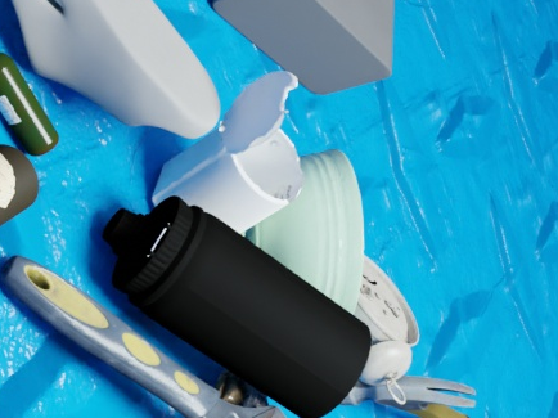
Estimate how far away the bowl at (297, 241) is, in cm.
95.1
